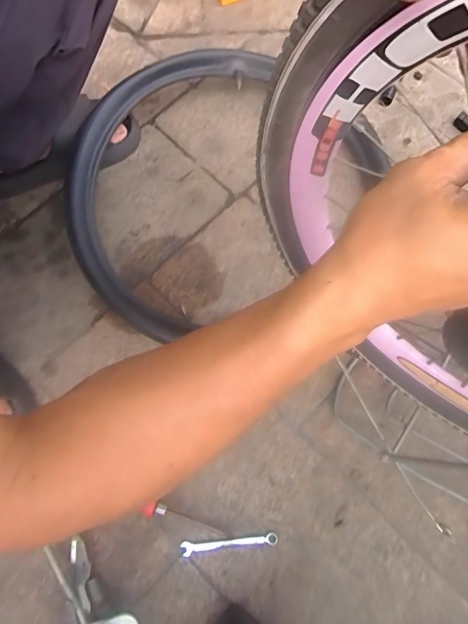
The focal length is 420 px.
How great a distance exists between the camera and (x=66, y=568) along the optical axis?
0.467 m

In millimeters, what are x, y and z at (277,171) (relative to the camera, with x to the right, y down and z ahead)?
(35, -113, 337)

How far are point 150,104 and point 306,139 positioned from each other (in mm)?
475

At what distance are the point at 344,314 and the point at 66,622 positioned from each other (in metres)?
0.475

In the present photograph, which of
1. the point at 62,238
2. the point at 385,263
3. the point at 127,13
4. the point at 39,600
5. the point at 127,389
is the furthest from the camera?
the point at 127,13

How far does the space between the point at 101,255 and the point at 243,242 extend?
0.202 meters

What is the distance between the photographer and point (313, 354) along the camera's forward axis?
0.210 m

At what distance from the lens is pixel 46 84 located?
419mm

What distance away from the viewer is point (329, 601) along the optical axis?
48.5cm

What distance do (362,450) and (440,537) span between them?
0.127m

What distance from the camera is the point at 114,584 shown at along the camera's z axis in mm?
478

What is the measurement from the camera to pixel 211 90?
0.684m

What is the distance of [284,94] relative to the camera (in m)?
0.265

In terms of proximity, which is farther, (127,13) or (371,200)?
(127,13)

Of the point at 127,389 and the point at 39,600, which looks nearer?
the point at 127,389

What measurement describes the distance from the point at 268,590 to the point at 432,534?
0.670 feet

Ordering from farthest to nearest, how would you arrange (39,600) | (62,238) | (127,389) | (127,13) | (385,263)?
1. (127,13)
2. (62,238)
3. (39,600)
4. (127,389)
5. (385,263)

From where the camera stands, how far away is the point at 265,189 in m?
0.359

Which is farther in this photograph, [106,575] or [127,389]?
[106,575]

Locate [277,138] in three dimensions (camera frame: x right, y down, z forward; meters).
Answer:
(0.032, -0.126, 0.305)

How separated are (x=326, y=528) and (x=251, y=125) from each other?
0.588 metres

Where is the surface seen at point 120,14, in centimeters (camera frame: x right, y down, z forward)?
(-19.6, -51.3, 72.1)

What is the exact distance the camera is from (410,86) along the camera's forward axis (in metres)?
0.682
